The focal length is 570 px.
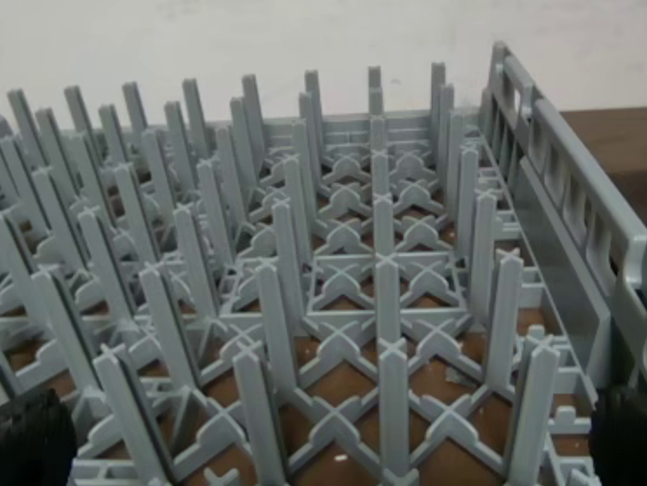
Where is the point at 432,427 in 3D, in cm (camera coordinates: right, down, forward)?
(4.9, 8.4, 26.0)

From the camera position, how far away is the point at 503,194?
0.432 meters

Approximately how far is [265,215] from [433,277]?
14.9 centimetres

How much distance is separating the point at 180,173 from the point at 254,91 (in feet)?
0.314

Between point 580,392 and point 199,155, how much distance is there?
366 mm

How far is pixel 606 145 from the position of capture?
1.694 feet

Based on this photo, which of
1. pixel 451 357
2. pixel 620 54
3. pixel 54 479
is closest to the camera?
pixel 54 479

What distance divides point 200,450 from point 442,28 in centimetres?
45.1

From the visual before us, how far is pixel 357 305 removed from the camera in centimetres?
34.7

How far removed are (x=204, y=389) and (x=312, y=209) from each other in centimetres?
16.0

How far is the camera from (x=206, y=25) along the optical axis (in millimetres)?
554

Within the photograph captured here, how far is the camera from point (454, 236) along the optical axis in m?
0.367

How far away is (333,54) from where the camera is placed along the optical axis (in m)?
0.566

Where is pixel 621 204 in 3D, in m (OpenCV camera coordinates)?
(0.134, -0.017, 0.252)

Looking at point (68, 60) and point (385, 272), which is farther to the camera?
point (68, 60)

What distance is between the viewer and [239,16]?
549 mm

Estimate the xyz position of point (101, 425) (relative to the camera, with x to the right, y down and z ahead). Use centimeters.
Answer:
(-10.7, 8.8, 27.6)

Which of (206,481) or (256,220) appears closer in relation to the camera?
(206,481)

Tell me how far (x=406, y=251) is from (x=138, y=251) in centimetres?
18.0

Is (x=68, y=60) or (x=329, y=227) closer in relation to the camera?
(x=329, y=227)

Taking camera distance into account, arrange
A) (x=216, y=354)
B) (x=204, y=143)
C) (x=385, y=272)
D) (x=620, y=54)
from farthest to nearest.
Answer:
(x=620, y=54)
(x=204, y=143)
(x=216, y=354)
(x=385, y=272)

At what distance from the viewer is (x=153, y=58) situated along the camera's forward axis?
0.574 meters

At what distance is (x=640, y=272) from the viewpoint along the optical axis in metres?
0.233
